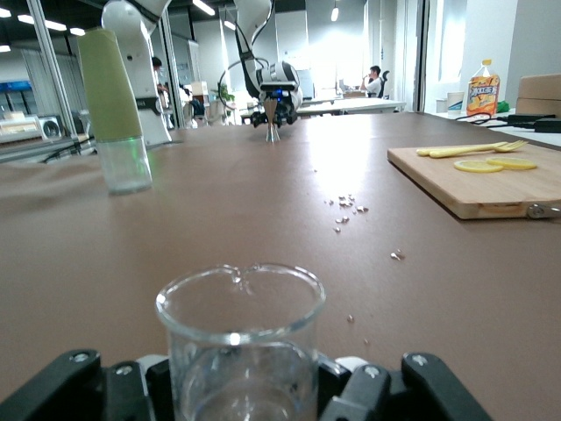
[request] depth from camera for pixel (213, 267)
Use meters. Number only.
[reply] 0.274
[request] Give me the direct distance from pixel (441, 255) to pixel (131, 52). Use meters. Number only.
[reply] 0.975
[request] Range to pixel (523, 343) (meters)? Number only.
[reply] 0.173
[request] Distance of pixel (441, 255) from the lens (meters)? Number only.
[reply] 0.267
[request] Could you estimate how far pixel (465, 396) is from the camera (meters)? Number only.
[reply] 0.099
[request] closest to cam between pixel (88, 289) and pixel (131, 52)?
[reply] pixel (88, 289)
